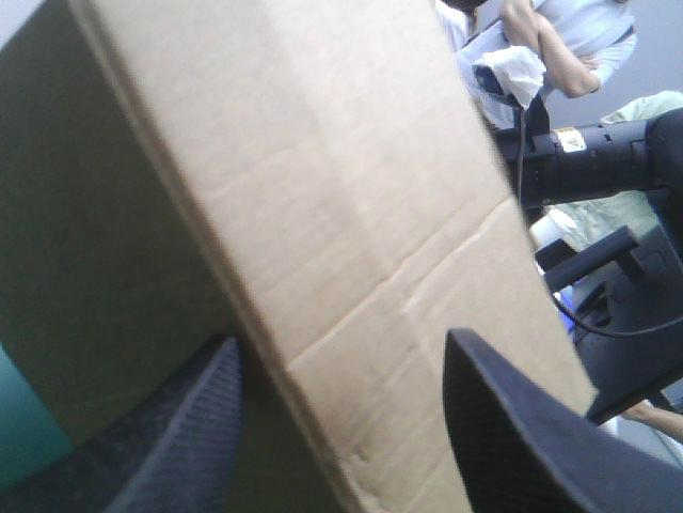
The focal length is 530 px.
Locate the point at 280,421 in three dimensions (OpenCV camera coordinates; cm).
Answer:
(-1.3, 4.4, 12.1)

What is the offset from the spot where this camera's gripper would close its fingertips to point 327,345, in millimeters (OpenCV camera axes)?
(-4, -4, 6)

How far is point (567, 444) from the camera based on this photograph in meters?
0.07

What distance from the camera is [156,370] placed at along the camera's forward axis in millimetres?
134

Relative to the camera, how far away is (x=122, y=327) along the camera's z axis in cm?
13.4

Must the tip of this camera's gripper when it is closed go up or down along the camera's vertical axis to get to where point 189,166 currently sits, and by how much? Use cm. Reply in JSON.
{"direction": "up", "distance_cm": 4.5}

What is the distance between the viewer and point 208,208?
0.11m

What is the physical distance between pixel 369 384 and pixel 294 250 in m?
0.04

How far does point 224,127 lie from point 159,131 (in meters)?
0.01

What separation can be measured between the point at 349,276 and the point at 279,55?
58 millimetres

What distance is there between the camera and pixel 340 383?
12.7cm

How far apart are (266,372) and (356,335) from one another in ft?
0.09

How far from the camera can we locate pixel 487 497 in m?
0.09

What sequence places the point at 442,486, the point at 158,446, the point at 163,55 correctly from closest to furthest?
the point at 158,446 → the point at 163,55 → the point at 442,486

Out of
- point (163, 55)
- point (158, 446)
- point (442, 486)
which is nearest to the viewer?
point (158, 446)

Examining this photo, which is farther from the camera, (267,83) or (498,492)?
(267,83)

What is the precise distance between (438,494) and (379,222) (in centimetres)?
7.6

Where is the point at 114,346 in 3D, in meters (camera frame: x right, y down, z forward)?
(-0.058, 0.030, 0.139)

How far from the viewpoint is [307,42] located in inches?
5.53

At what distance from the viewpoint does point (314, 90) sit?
0.457 ft

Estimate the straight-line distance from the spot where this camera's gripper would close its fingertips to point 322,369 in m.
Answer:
0.006

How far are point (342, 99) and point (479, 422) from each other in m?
0.09

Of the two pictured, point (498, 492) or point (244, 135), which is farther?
point (244, 135)

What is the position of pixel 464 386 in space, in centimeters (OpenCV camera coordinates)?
(2.5, 3.0, 10.3)

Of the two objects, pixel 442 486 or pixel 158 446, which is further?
pixel 442 486

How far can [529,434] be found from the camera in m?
0.07

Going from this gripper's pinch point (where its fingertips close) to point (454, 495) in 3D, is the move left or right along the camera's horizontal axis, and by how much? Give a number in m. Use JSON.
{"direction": "right", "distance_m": 0.031}
